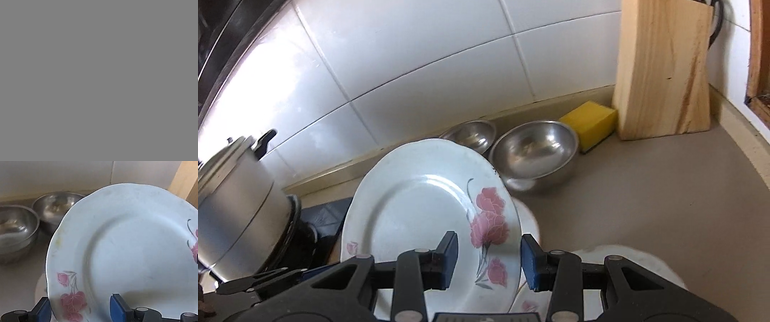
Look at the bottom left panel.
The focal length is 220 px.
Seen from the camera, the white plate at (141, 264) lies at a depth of 6.9 in.
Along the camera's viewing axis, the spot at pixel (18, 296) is 10.9 in out.
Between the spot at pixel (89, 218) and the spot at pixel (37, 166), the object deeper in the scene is the spot at pixel (37, 166).
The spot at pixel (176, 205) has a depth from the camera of 7.7 in.
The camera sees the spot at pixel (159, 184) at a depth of 20.6 in.
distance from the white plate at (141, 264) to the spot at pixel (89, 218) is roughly 2.2 in
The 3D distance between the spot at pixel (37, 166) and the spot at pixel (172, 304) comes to 13.8 in.
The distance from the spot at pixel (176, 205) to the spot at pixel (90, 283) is 4.4 in.
